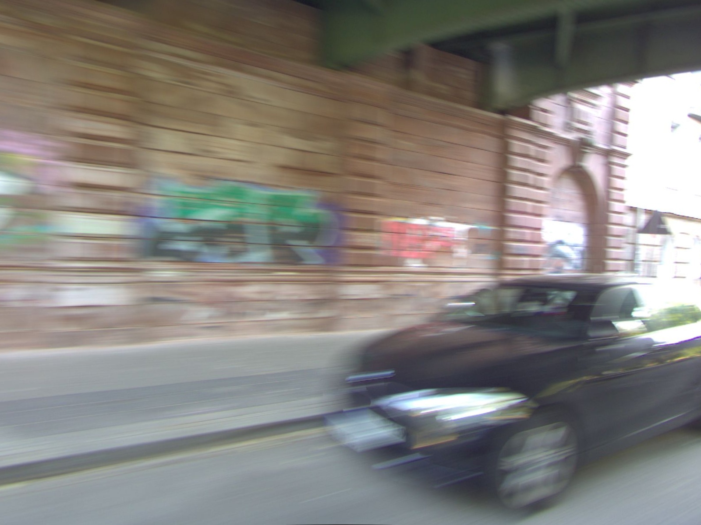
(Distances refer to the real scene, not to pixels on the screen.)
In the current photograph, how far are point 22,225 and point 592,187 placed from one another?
1264 cm

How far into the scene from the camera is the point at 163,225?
246 inches

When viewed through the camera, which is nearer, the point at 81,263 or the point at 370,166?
the point at 81,263

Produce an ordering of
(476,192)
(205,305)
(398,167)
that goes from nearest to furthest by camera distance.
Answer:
1. (205,305)
2. (398,167)
3. (476,192)

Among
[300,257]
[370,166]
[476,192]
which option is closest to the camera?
[300,257]

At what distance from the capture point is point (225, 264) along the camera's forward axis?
6767mm

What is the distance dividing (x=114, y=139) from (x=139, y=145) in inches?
15.1

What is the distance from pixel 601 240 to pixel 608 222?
21.4 inches

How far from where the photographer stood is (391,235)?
833 centimetres

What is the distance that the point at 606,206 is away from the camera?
11915mm

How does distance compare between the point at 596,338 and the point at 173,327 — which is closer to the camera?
the point at 596,338

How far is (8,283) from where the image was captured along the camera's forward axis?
532 cm

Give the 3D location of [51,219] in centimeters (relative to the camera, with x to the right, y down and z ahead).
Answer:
(-392, -54, 560)

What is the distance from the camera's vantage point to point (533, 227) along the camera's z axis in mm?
10459

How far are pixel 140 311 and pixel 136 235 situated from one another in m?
1.05

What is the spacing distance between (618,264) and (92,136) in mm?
13094

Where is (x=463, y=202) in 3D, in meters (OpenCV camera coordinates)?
(2.40, -1.23, 9.25)

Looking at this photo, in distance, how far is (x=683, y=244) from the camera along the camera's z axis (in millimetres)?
14937

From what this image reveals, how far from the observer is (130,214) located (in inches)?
239

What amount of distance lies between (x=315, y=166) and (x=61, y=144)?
12.0 ft

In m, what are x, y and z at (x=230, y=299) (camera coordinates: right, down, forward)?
(-1.90, 0.55, 6.77)

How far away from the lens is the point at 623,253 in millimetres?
12712

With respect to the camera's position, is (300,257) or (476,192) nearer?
(300,257)
